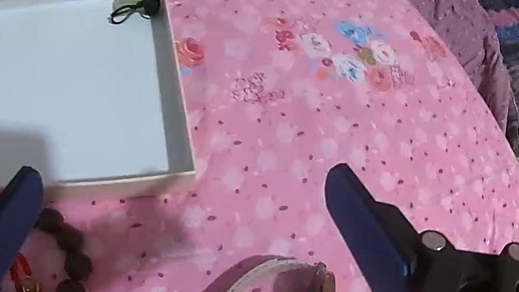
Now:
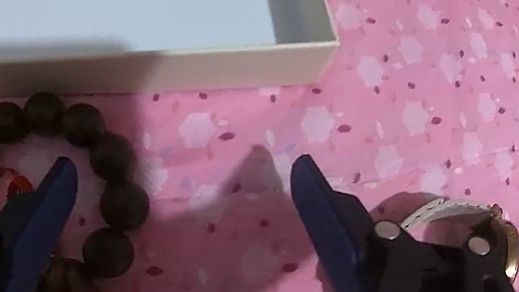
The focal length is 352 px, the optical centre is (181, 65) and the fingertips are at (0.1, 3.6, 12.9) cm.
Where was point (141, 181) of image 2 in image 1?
[87, 252]
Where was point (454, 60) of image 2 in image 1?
[304, 163]
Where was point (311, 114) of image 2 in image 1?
[188, 210]
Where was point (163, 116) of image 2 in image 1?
[98, 214]
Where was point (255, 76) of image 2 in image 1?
[151, 190]
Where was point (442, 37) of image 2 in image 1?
[296, 147]
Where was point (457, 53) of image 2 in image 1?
[306, 157]
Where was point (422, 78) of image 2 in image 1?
[273, 180]
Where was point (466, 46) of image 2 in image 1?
[316, 150]
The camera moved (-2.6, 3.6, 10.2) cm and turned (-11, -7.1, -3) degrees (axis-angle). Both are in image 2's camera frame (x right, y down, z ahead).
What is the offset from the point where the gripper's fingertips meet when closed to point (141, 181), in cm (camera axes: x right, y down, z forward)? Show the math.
In image 1: (87, 252)
Lens distortion: too large to triangulate
Depth by eye ~ 13.8 cm
Right of the camera ~ -1.7 cm
Down from the camera ~ 4.8 cm
From the fingertips = (right, down, depth) - fingertips = (-1.7, 4.8, 13.8) - (0.1, 3.6, 12.9) = (-1.8, 1.2, 0.9) cm
Between the fingers? maybe
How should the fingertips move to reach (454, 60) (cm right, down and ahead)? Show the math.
In image 1: (304, 163)
Lens distortion: too large to triangulate
Depth by eye ~ 15.2 cm
Right of the camera ~ 15.2 cm
Down from the camera ~ -0.3 cm
From the fingertips = (right, down, depth) - fingertips = (15.2, -0.3, 15.2) - (0.1, 3.6, 12.9) = (15.1, -3.9, 2.3) cm
Between the fingers? no
